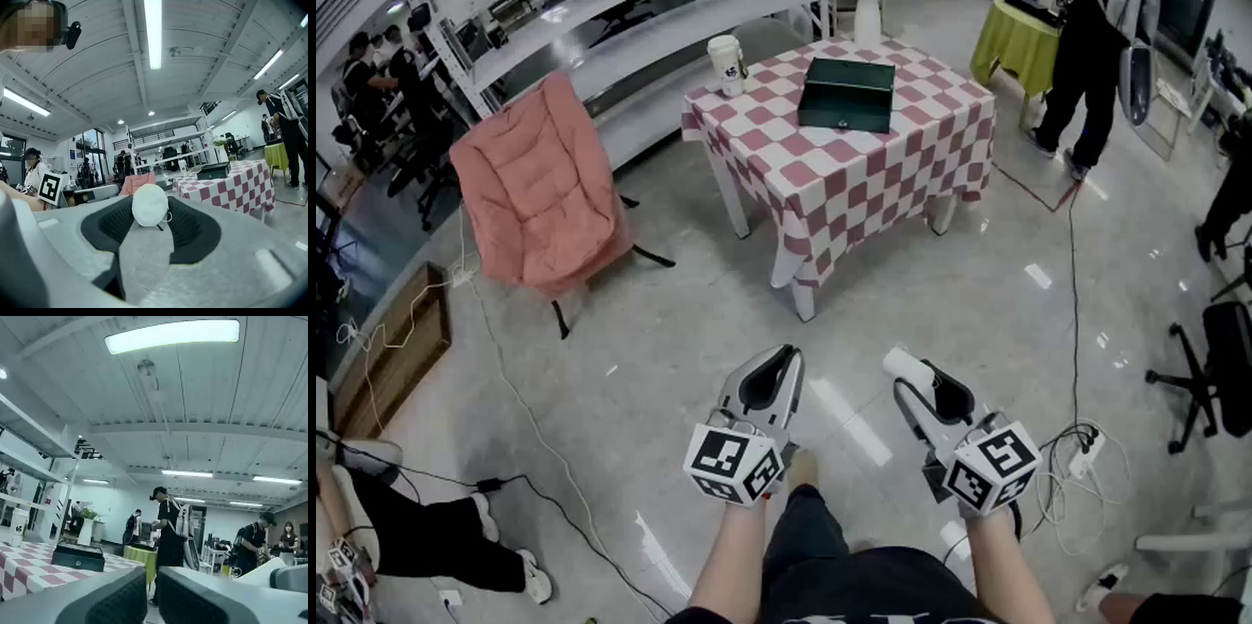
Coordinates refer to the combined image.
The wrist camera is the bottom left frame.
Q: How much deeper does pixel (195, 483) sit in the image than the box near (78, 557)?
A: 13.6 feet.
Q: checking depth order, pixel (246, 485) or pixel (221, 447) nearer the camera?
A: Pixel (221, 447).
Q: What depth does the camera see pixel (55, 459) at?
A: 8.1 feet.
